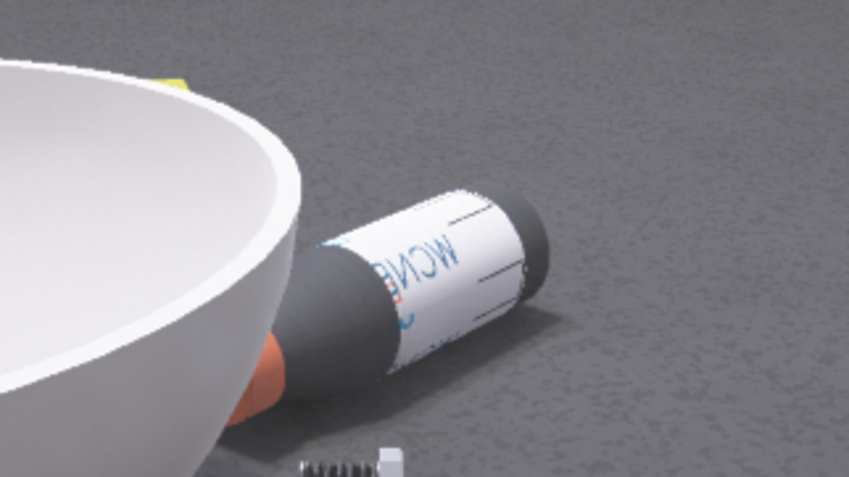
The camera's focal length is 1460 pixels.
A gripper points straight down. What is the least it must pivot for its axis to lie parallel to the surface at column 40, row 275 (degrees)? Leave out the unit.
33
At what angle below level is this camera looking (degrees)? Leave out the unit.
21
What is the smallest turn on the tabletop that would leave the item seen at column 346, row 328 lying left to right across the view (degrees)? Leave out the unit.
52
